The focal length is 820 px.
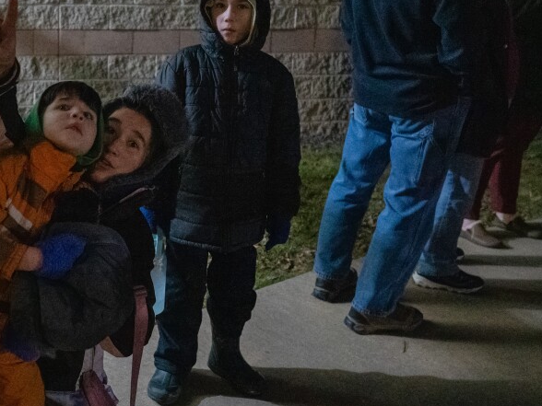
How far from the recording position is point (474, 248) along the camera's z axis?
5.37 metres

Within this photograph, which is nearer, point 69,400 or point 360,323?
point 69,400

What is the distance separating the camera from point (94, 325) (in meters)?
2.09

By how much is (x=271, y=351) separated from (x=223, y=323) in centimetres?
52

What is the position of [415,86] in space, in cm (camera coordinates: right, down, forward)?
(64, -52, 370)

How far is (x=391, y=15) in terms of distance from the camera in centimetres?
371

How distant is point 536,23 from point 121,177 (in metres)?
3.52

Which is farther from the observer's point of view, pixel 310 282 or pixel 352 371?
pixel 310 282

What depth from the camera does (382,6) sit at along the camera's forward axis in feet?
12.2

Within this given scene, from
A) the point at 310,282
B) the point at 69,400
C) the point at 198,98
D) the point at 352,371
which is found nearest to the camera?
the point at 69,400

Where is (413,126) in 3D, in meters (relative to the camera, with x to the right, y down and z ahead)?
(0.65, -0.35, 3.78)

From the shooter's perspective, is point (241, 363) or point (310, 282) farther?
point (310, 282)

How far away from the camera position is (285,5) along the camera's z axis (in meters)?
7.42

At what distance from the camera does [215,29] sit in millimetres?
3101

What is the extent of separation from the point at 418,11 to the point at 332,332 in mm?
1587

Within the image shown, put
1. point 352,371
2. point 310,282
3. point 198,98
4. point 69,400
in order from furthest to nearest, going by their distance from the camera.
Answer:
point 310,282
point 352,371
point 198,98
point 69,400

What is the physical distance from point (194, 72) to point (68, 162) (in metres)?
1.13

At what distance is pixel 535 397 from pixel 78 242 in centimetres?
237

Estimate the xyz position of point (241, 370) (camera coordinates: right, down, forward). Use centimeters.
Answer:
(-13, 70, 345)

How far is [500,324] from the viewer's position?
14.2 feet

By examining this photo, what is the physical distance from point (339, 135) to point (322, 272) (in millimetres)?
3579

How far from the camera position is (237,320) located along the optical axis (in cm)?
339

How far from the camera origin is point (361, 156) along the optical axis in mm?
4166
